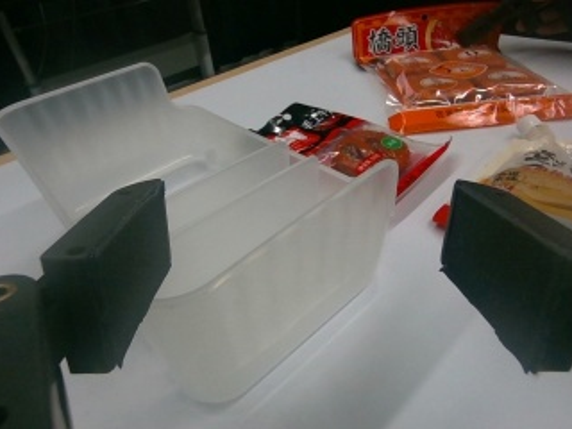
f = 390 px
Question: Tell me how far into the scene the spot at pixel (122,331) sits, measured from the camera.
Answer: 8.0 cm

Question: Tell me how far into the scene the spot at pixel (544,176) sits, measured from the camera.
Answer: 27.0 cm

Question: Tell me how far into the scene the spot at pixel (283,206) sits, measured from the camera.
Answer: 23.3 cm

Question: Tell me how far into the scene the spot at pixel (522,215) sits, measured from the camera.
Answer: 8.4 cm

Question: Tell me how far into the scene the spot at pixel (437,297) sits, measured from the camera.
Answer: 22.2 cm

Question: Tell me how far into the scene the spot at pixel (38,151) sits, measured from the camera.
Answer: 27.1 cm

